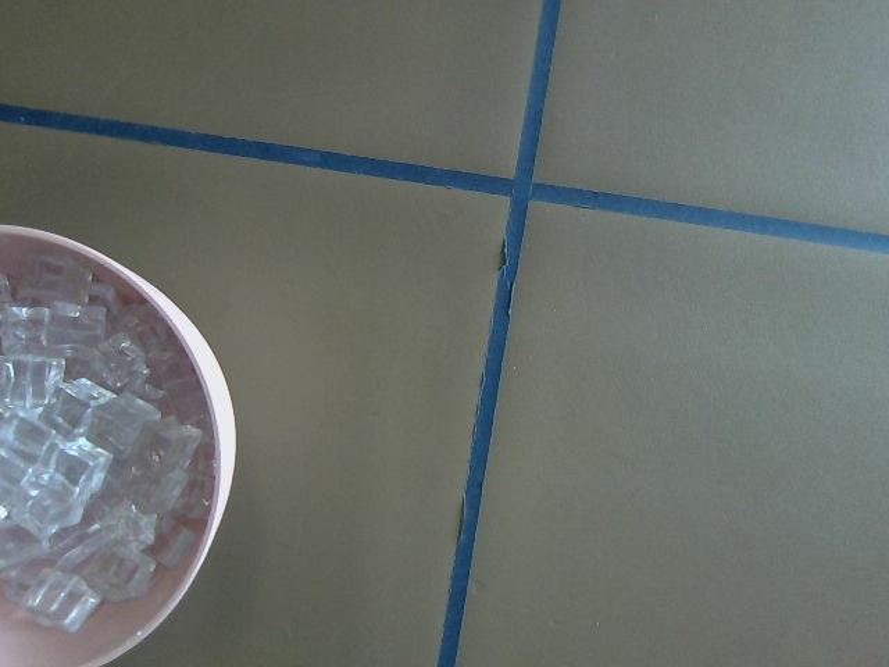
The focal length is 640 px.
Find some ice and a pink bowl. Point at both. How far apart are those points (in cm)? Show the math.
Ice: at (60, 598), depth ≈ 31.3 cm
Pink bowl: at (118, 626), depth ≈ 30.4 cm
Gap in the image plane ≈ 3.5 cm
Depth gap = 31.3 - 30.4 = 0.9 cm
Distance = sqrt(gap in the image plane^2 + depth gap^2) = sqrt(3.5^2 + 0.9^2) = 3.6 cm
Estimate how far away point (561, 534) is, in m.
0.372
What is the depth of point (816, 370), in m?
0.367
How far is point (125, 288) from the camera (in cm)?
32.0
